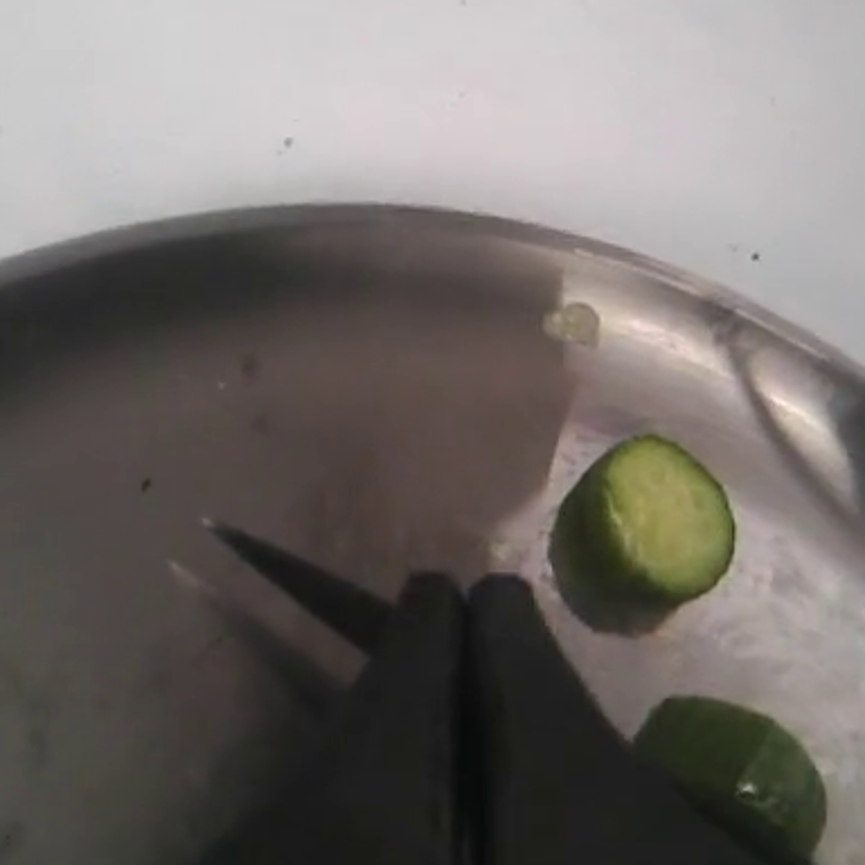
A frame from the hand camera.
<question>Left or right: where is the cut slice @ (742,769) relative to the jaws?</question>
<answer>right</answer>
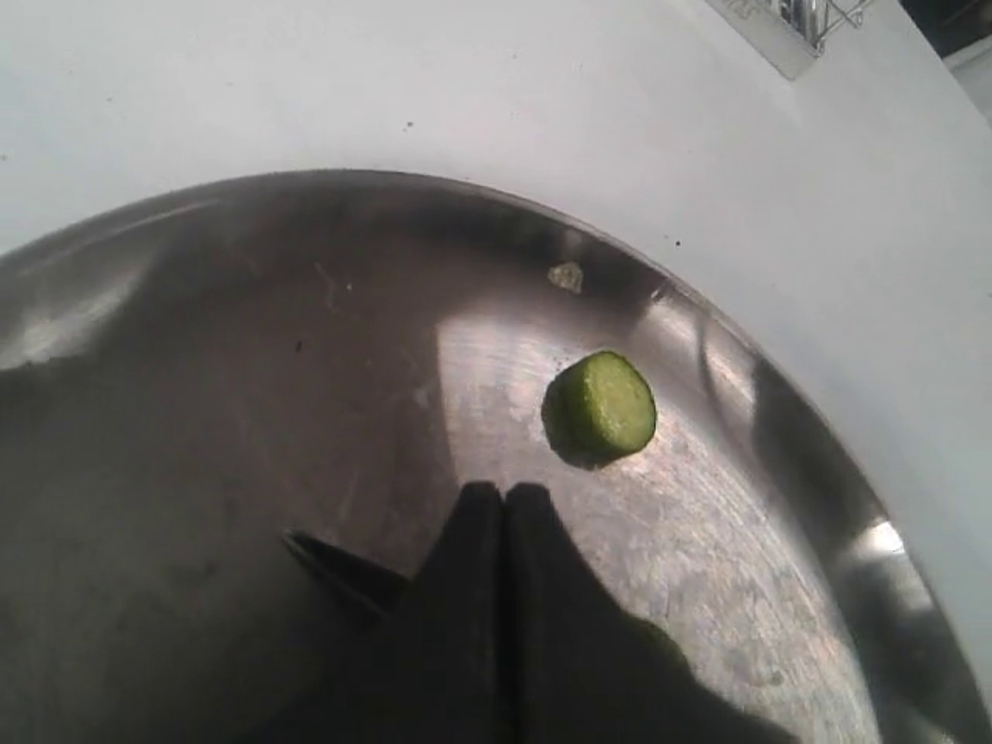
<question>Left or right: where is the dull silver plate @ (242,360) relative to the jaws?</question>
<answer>left</answer>
